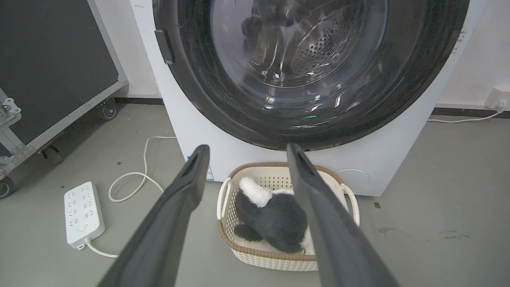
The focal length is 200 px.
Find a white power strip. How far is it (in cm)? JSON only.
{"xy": [84, 215], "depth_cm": 59.0}
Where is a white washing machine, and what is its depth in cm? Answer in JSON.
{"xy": [317, 74], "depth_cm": 42.3}
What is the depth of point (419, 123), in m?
0.411
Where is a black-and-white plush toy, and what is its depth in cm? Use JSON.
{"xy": [271, 215], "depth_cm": 46.5}
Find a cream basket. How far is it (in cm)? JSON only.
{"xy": [269, 174], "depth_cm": 55.6}
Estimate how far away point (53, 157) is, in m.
0.799
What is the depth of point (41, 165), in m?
0.830
